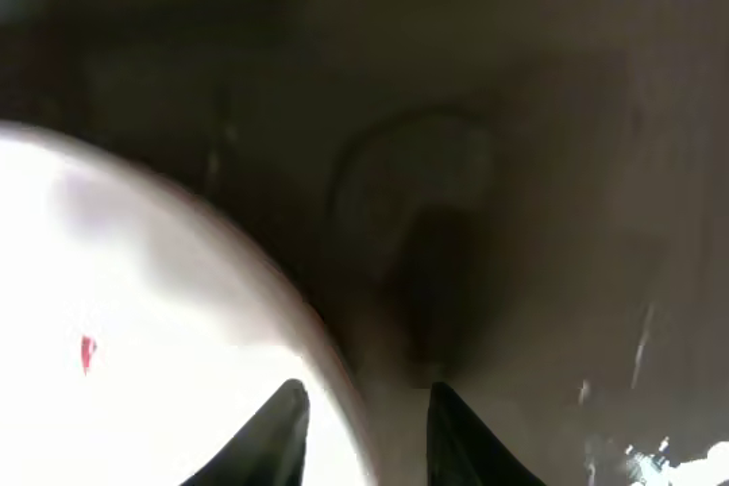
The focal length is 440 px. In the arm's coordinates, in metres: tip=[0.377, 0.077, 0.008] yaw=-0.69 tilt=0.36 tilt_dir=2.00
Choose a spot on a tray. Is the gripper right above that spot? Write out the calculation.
Tray: at (84, 284)
Where the gripper would land: (372, 384)
Gap right in the image ≈ -0.076 m
Gap up in the image ≈ 0.018 m
Image right, in the arm's axes = (cos(yaw), sin(yaw)) = (cos(-0.69), sin(-0.69)) = (0.771, -0.637)
Image up, in the arm's axes = (-sin(yaw), cos(yaw)) = (0.637, 0.771)
Move = gap right · image right + gap up · image up = -0.076 · (0.771, -0.637) + 0.018 · (0.637, 0.771) = (-0.047, 0.062) m
New position = tip + move = (0.377, 0.077) + (-0.047, 0.062) = (0.330, 0.139) m
Length of the move = √((-0.047)² + 0.062²) = 0.078 m
Lined up (within 0.02 m)? 0.078 ≥ 0.02, so no
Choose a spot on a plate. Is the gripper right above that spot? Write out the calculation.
Plate: at (99, 311)
Where the gripper would land: (372, 384)
Gap right in the image ≈ -0.072 m
Gap up in the image ≈ 0.010 m
Image right, in the arm's axes = (cos(yaw), sin(yaw)) = (cos(-0.69), sin(-0.69)) = (0.771, -0.637)
Image up, in the arm's axes = (-sin(yaw), cos(yaw)) = (0.637, 0.771)
Move = gap right · image right + gap up · image up = -0.072 · (0.771, -0.637) + 0.010 · (0.637, 0.771) = (-0.049, 0.054) m
New position = tip + move = (0.377, 0.077) + (-0.049, 0.054) = (0.328, 0.131) m
Length of the move = √((-0.049)² + 0.054²) = 0.073 m
Lined up (within 0.02 m)? 0.073 ≥ 0.02, so no
